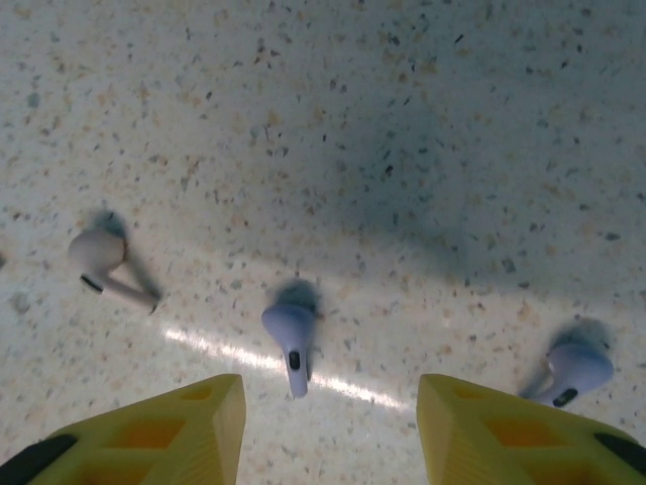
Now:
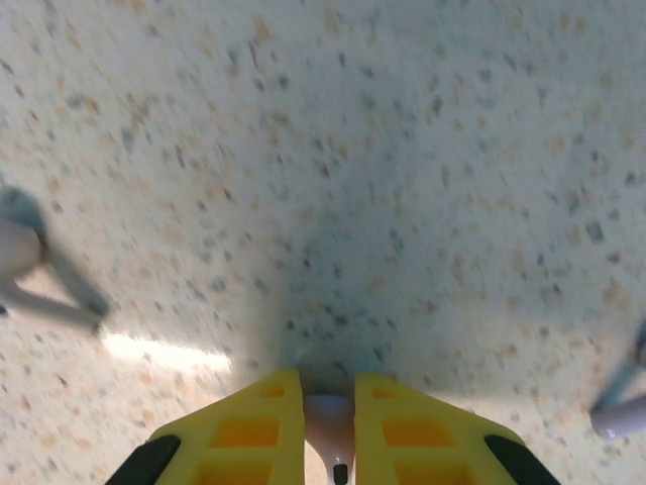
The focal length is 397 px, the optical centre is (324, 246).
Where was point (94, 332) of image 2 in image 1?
[153, 311]
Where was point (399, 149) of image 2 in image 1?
[362, 198]
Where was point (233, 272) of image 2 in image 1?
[247, 276]
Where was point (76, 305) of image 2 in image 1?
[142, 291]
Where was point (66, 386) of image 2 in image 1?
[131, 347]
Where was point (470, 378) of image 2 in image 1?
[416, 369]
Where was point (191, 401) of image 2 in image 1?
[213, 366]
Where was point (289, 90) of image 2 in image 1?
[289, 156]
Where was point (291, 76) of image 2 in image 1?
[290, 147]
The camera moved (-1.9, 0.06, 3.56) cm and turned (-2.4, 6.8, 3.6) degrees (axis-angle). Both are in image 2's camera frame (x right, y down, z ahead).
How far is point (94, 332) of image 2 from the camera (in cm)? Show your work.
Same point in image 1: (153, 311)
Lens distortion: small
Corrected for the turn = (153, 311) rotated by (2.4, -6.8, -3.6) degrees = (100, 310)
Parallax in y = 310 - 332 = -22 px
Pixels from centre = 310 - 246 = 64 px
Depth = (focal length * move down - pixels from centre * move ahead) / parallax = (397 * 0.06 - 64 * 3.56) / (-22) = (23.82 - 227.84) / (-22) = -204.02 / (-22) = 9.3 cm
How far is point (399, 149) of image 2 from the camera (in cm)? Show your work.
Same point in image 1: (362, 198)
Lens distortion: small
Corrected for the turn = (362, 198) rotated by (2.4, -6.8, -3.6) degrees = (311, 180)
Parallax in x = 311 - 399 = -88 px
Pixels from centre = 311 - 324 = -13 px
Depth = (focal length * move right - pixels from centre * move ahead) / parallax = (397 * (-1.9) - (-13) * 3.56) / (-88) = (-754.3 - (-46.28)) / (-88) = -708.02 / (-88) = 8.0 cm
